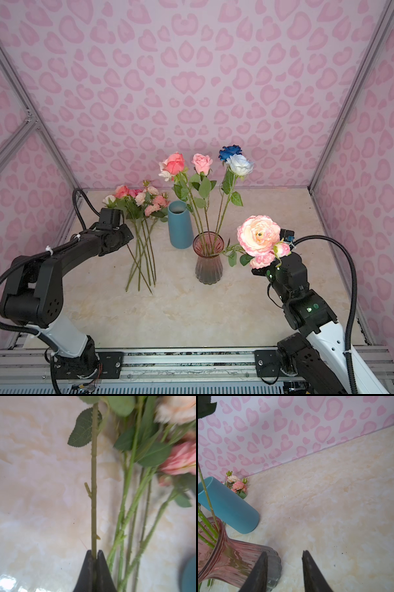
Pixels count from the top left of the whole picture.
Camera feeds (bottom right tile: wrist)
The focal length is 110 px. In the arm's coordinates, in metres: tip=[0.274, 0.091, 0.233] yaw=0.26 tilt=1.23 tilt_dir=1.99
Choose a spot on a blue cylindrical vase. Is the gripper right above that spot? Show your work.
Blue cylindrical vase: pixel (226, 506)
Where the gripper would land: (325, 582)
Offset right in the image ≈ -0.215 m
Offset up in the image ≈ 0.166 m
Image right, in the arm's axes = (cos(yaw), sin(yaw)) = (cos(0.26), sin(0.26)) = (0.966, 0.257)
Image up, in the arm's axes = (-sin(yaw), cos(yaw)) = (-0.257, 0.966)
Move = offset right × image right + offset up × image up = -0.215 × (0.966, 0.257) + 0.166 × (-0.257, 0.966) = (-0.250, 0.105) m
Goal = tip + move = (0.274, 0.091) + (-0.250, 0.105) = (0.024, 0.196) m
Length of the move = √((-0.250)² + 0.105²) = 0.271 m
Lined up (within 0.02 m)? 0.271 ≥ 0.02, so no
